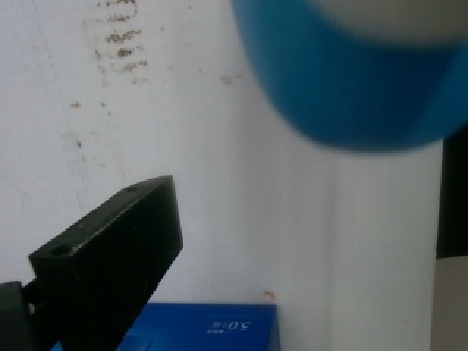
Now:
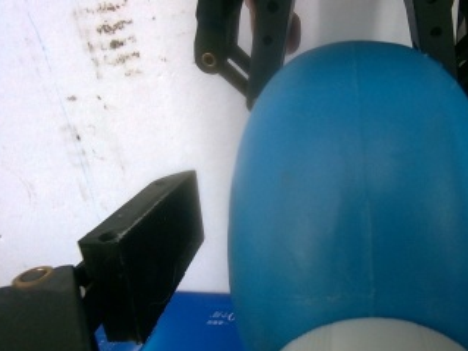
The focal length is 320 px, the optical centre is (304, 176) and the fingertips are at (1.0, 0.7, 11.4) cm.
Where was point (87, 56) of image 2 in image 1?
[94, 64]
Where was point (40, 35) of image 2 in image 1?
[47, 44]
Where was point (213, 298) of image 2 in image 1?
[212, 309]
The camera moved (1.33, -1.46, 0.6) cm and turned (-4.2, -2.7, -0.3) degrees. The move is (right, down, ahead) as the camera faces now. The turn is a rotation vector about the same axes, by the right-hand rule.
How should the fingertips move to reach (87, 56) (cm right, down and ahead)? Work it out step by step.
Same point in image 1: (94, 64)
Lens distortion: small
Without the rotation = (94, 64) rotated by (4.2, 2.7, 0.3) degrees = (110, 40)
Shift in x = 110 − 87 = 23 px
Pixels from centre = 110 − 304 = -194 px
Depth = (focal length × move right − pixels from centre × move ahead) ÷ shift = (320 × 1.33 − (-194) × 0.6) ÷ 23 = (425.6 − (-116.4)) ÷ 23 = 542 ÷ 23 = 23.6 cm
Right of the camera ≈ -16.2 cm
Down from the camera ≈ -9.0 cm
From the fingertips = (right, down, depth) − fingertips = (-16.2, -9.0, 23.6) − (1.0, 0.7, 11.4) = (-17.2, -9.7, 12.2) cm
Would the fingertips close on that exact spot? no
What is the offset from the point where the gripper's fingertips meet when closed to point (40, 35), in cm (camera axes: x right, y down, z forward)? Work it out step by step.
Same point in image 1: (47, 44)
Lens distortion: small
Without the rotation = (47, 44) rotated by (4.2, 2.7, 0.3) degrees = (64, 20)
Shift in x = 64 − 40 = 24 px
Pixels from centre = 64 − 304 = -240 px
Depth = (focal length × move right − pixels from centre × move ahead) ÷ shift = (320 × 1.33 − (-240) × 0.6) ÷ 24 = (425.6 − (-144)) ÷ 24 = 569.6 ÷ 24 = 23.7 cm
Right of the camera ≈ -19.7 cm
Down from the camera ≈ -10.6 cm
From the fingertips = (right, down, depth) − fingertips = (-19.7, -10.6, 23.7) − (1.0, 0.7, 11.4) = (-20.7, -11.3, 12.3) cm
Would the fingertips close on that exact spot? no
